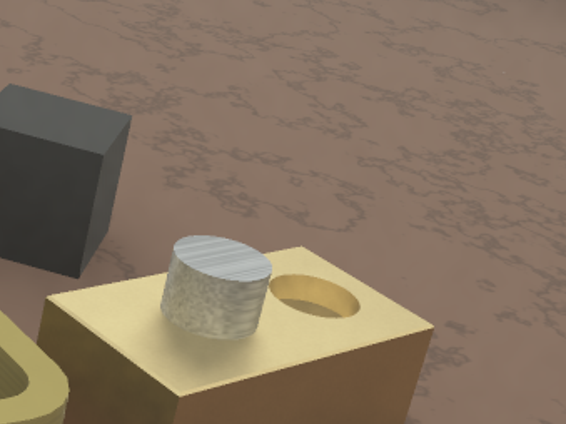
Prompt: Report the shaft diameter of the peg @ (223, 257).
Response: About 18 mm.

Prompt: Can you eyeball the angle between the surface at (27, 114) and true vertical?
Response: About 90°.

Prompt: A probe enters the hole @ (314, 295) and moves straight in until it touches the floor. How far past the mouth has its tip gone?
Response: About 6 mm.

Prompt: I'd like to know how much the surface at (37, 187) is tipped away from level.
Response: About 90°.

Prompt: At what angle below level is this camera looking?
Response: About 21°.

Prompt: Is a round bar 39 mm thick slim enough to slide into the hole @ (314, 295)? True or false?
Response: False.

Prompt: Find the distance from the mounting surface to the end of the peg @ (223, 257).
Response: About 12 mm.

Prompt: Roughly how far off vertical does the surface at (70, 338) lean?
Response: About 0°.

